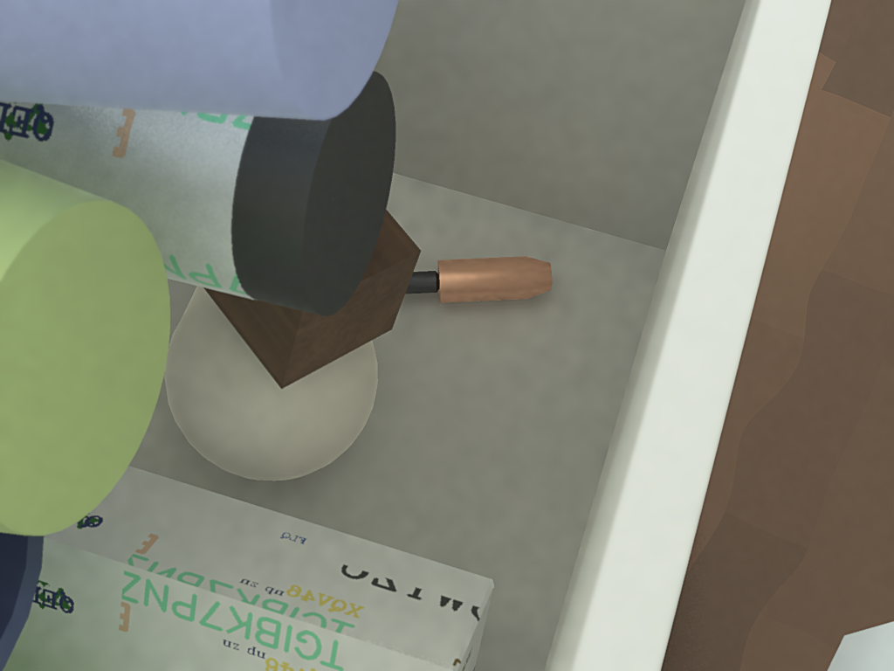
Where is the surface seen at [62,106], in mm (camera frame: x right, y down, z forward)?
(-76, -45, 285)

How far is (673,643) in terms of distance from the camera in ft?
1.258

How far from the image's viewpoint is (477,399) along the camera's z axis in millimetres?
409

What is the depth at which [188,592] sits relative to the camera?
1.048 feet

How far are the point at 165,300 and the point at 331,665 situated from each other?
0.097m

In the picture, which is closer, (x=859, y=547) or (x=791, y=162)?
(x=859, y=547)

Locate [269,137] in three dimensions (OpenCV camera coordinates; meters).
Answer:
(-0.034, -0.038, 0.275)

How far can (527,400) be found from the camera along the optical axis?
41.0 cm

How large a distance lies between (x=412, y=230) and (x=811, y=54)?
0.244 meters

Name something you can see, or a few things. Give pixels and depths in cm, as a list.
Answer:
- plug [484,279]: 41.3 cm

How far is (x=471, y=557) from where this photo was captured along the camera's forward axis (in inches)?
15.33

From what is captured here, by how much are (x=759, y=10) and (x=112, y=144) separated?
0.447 feet

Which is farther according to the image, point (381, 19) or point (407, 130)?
point (407, 130)

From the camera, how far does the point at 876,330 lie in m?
0.425

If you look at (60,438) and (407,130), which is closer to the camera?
(60,438)

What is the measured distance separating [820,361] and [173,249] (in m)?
0.211

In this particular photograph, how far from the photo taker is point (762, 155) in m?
0.189

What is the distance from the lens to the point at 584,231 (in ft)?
1.423
